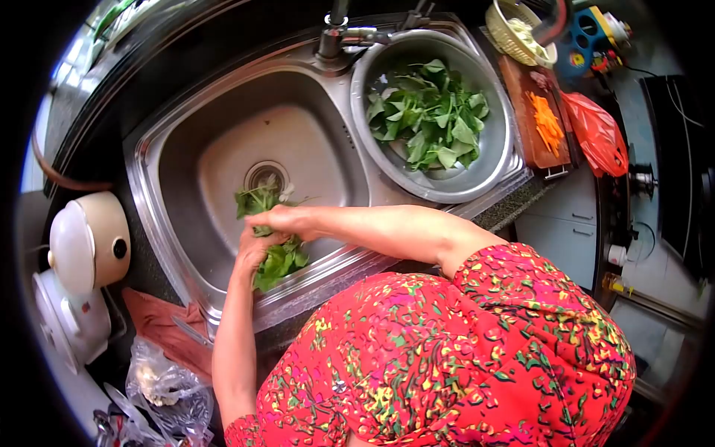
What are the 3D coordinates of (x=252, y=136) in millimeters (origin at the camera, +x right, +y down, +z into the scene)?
(-267, -203, 448)

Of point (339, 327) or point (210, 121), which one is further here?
point (210, 121)

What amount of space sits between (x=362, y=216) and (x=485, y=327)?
0.202 m

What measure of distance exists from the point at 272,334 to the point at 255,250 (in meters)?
0.157

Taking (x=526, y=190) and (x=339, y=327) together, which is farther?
(x=526, y=190)

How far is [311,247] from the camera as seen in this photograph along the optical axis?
1.631 ft

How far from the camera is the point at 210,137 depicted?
402mm

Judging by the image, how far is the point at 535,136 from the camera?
40.0cm

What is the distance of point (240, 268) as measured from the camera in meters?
0.309

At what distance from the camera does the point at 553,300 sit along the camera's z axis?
0.118 metres

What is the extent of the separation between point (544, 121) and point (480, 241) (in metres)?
0.405

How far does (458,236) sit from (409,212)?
64 mm

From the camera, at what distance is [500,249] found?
19.2 centimetres

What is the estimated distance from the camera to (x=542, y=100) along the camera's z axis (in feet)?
1.196

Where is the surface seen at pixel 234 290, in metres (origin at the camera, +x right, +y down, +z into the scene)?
(-0.205, 0.099, 0.295)

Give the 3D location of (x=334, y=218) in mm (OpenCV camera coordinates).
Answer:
(-46, -10, 307)

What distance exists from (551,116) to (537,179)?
168 mm

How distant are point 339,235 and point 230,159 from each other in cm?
34.9

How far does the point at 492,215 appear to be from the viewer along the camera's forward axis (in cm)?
42.0

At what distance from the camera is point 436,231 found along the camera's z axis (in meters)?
0.257
